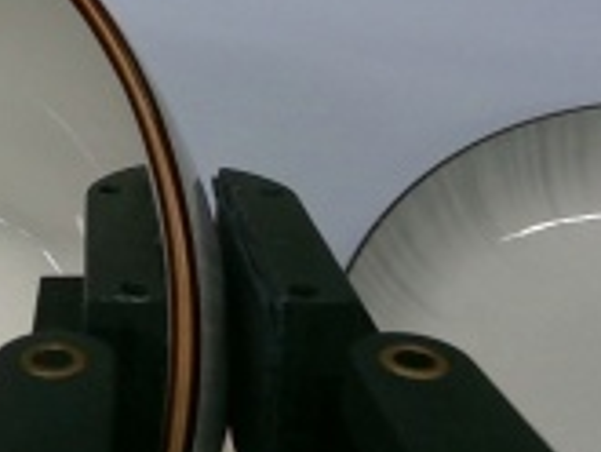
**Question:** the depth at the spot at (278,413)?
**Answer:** Approximately 7.3 centimeters.

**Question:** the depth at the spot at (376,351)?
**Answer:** Approximately 7.0 centimeters.

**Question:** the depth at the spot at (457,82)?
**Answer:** Approximately 28.5 centimeters.

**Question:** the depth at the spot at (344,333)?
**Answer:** Approximately 7.4 centimeters.

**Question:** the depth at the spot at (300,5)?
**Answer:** Approximately 30.7 centimeters.

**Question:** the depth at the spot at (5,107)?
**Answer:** Approximately 11.9 centimeters.

